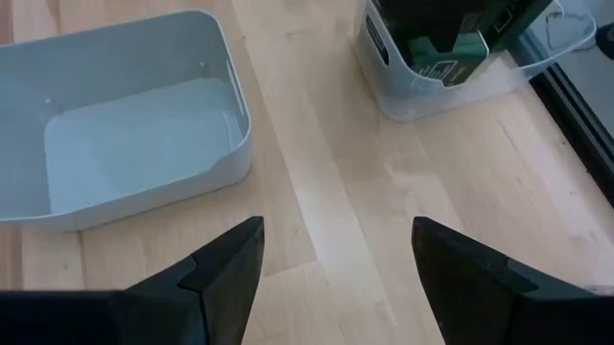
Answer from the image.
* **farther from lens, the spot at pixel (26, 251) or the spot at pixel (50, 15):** spot at pixel (50, 15)
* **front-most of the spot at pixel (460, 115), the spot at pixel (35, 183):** spot at pixel (35, 183)
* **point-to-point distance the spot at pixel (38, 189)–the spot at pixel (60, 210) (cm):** 2.4
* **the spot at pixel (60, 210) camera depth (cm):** 26.9
